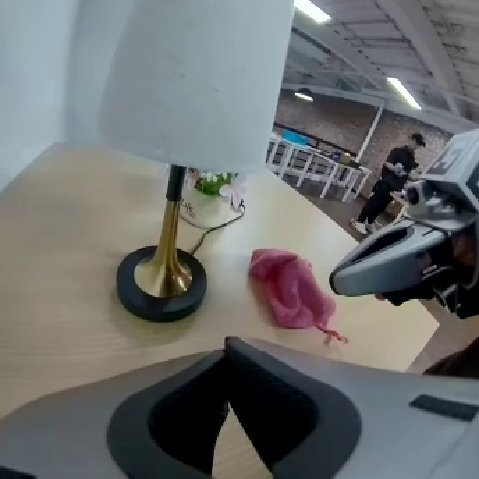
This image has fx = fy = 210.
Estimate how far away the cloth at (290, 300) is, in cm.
32.2
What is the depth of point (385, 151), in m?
4.210
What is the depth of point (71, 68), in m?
0.694
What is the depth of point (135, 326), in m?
0.237
